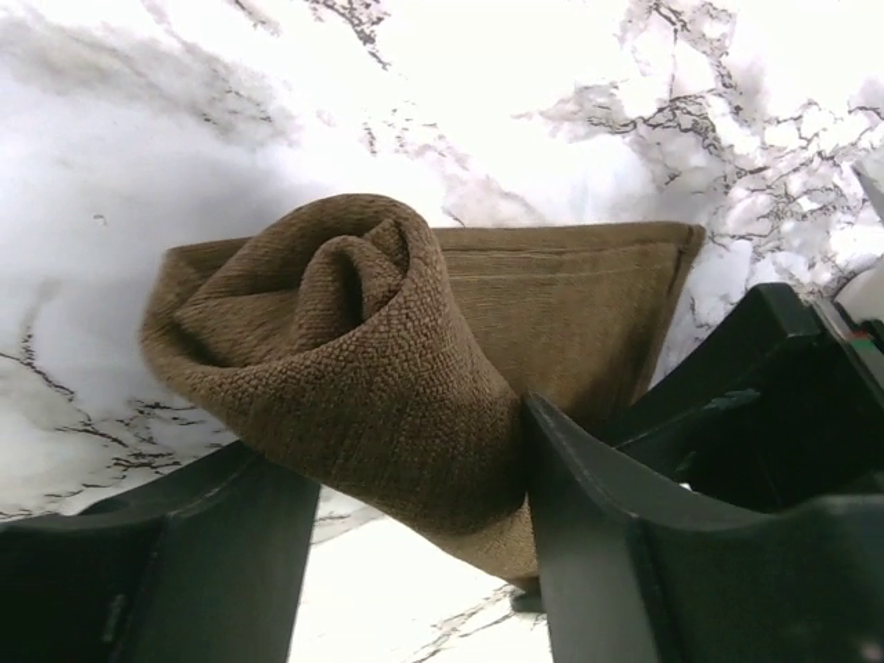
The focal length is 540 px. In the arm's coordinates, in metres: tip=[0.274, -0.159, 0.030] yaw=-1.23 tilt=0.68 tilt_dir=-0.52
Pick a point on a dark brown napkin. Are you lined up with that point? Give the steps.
Dark brown napkin: pixel (366, 344)
Where the gripper would land if lowered straight down: (422, 406)
Gap right in the picture ~ -0.028 m
Gap up in the picture ~ 0.040 m
Picture right, in the arm's axes = (cos(yaw), sin(yaw)) = (cos(-1.23), sin(-1.23)) = (0.334, -0.942)
Picture up, in the arm's axes = (-sin(yaw), cos(yaw)) = (0.942, 0.334)
Move = gap right * picture right + gap up * picture up = -0.028 * (0.334, -0.942) + 0.040 * (0.942, 0.334) = (0.028, 0.040) m
Target = tip + move = (0.274, -0.159) + (0.028, 0.040) = (0.302, -0.119) m
Length of the move = sqrt(0.028**2 + 0.040**2) = 0.049 m
Lined up (within 0.02 m)? 0.049 >= 0.02, so no
